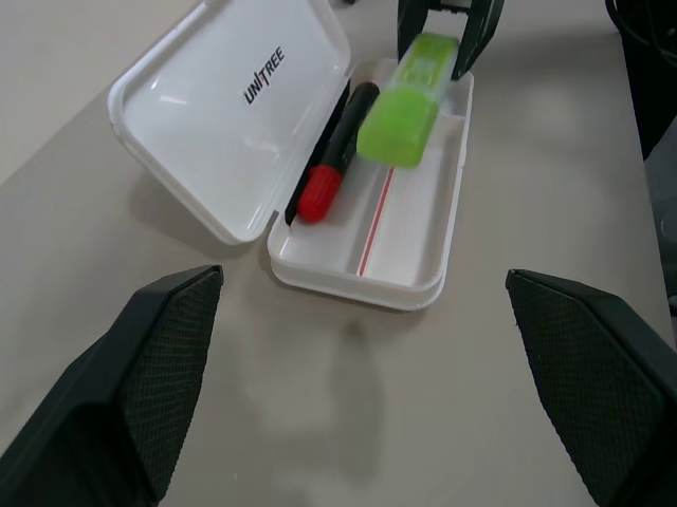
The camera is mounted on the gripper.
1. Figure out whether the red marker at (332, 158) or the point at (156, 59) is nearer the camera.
The point at (156, 59)
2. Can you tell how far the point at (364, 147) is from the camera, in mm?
Approx. 186 mm
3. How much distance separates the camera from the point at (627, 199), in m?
Approx. 0.237 m
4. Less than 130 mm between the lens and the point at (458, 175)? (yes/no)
No
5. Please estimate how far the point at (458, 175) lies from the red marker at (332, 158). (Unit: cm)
Approx. 7.2 cm
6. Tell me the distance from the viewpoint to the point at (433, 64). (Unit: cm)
Approx. 21.3 cm
